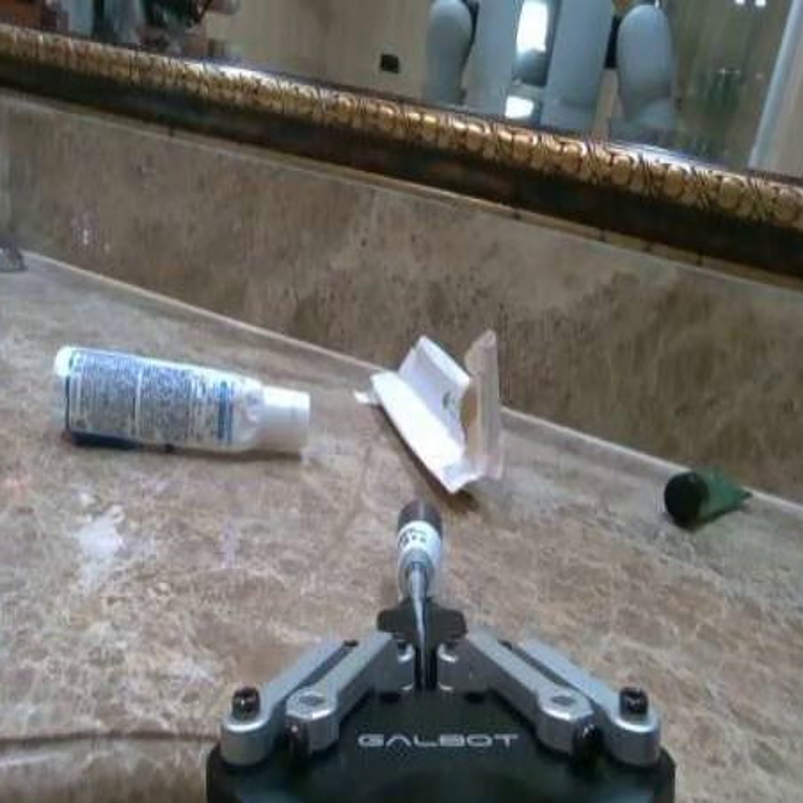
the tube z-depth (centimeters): 32
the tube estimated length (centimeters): 14
